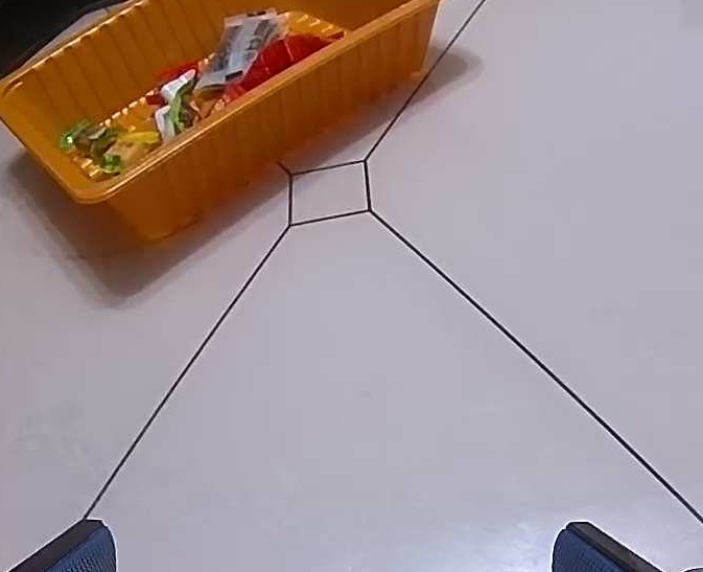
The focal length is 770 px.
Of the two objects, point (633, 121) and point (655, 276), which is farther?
point (633, 121)

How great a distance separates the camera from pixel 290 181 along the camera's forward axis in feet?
1.50

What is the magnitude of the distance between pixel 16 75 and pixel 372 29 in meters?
0.26

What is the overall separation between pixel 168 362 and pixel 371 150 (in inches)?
6.96

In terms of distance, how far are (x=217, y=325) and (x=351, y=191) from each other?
111 mm

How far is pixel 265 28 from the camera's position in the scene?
1.797ft

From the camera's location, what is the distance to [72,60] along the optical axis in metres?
0.52

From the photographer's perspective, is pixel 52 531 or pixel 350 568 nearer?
pixel 350 568

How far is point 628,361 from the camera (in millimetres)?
327

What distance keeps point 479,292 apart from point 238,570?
171mm

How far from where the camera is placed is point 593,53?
489mm

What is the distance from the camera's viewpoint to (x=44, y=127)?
0.52m

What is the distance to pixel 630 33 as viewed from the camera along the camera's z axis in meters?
0.50

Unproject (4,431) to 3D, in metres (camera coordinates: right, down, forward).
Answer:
(-0.181, 0.074, 0.374)

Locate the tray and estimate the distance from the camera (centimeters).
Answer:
(223, 166), 43.4 centimeters

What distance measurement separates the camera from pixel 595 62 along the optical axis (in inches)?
18.98

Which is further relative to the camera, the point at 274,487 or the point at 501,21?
the point at 501,21

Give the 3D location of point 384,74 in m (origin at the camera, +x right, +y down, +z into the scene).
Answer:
(0.021, -0.134, 0.481)
